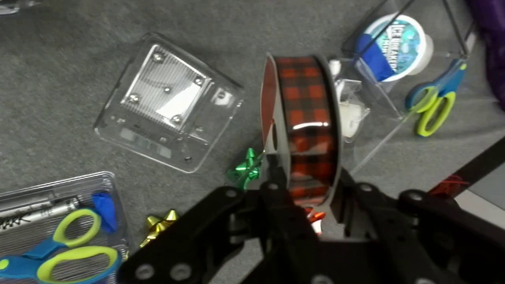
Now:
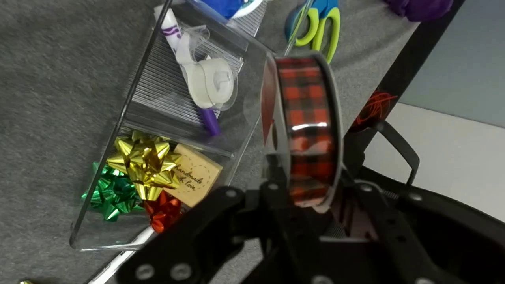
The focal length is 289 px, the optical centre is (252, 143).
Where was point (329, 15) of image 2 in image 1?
[445, 96]
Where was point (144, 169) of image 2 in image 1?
hidden
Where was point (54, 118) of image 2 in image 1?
[242, 111]
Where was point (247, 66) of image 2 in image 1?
[371, 116]
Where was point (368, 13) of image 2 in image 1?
[478, 102]
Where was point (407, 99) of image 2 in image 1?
[479, 190]
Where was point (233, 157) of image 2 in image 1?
hidden
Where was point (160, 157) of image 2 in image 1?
hidden
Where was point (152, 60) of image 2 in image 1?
hidden
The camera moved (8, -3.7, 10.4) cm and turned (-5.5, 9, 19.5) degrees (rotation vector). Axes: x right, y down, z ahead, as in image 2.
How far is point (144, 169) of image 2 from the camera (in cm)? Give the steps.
Same point in image 1: hidden, so can't triangulate
Depth by eye ≈ 25.3 cm
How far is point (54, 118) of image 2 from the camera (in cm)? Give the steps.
Same point in image 1: (242, 111)
Lens distortion: small
Corrected for the turn = (242, 111) rotated by (5.5, -9, -19.5) degrees = (181, 95)
Disparity in x = 181 − 54 = 127 px
Pixels from centre = 181 − 252 = -71 px
Depth = (focal length × move right − pixels from centre × move ahead) ÷ disparity = (289 × 8 − (-71) × 10.4) ÷ 127 = (2312 − (-738.4)) ÷ 127 = 3050.4 ÷ 127 = 24.0 cm
